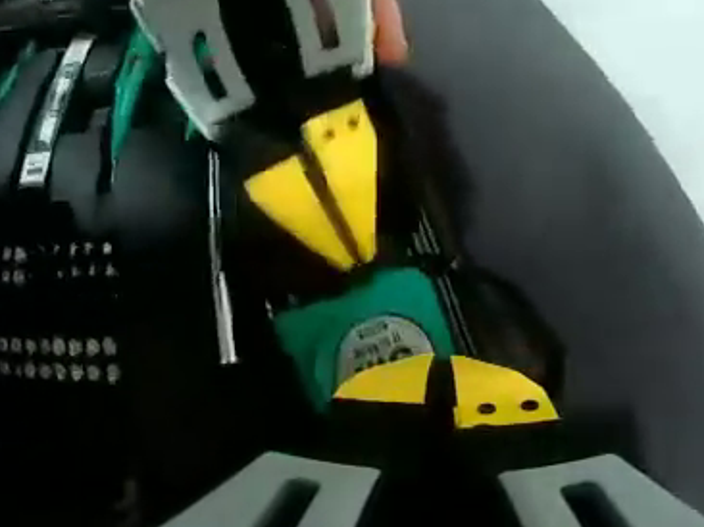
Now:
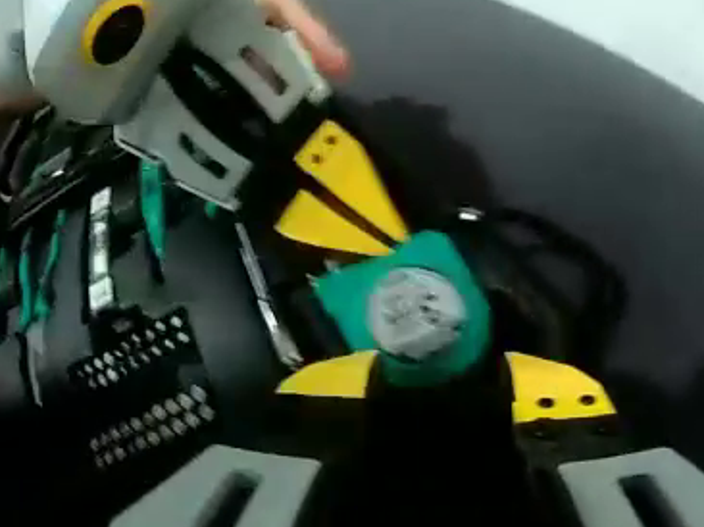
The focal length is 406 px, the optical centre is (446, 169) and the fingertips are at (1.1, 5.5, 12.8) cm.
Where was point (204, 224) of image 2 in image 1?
[174, 141]
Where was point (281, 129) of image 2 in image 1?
[307, 85]
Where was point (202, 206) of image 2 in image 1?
[181, 120]
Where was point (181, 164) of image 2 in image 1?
[183, 63]
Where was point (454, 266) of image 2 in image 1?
[436, 323]
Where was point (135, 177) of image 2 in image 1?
[124, 45]
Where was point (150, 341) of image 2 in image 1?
[72, 258]
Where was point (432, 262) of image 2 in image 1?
[416, 313]
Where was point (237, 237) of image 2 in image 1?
[207, 178]
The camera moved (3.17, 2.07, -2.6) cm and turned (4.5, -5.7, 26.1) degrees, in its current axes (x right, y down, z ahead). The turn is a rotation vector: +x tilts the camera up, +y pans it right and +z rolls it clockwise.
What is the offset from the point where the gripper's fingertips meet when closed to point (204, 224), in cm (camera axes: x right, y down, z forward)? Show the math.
Same point in image 1: (174, 141)
Lens distortion: too large to triangulate
Estimated depth ≈ 18.5 cm
Right of the camera ≈ -12.7 cm
Down from the camera ≈ 2.8 cm
Offset = (right, down, depth) - fingertips = (-12.7, 2.8, 18.5) - (1.1, 5.5, 12.8) = (-13.8, -2.7, 5.7) cm
Between the fingers? no
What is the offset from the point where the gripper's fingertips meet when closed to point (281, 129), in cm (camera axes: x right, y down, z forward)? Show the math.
Same point in image 1: (307, 85)
Lens distortion: too large to triangulate
Estimated depth ≈ 14.9 cm
Right of the camera ≈ -6.4 cm
Down from the camera ≈ -1.6 cm
Offset = (right, down, depth) - fingertips = (-6.4, -1.6, 14.9) - (1.1, 5.5, 12.8) = (-7.5, -7.1, 2.1) cm
Between the fingers? no
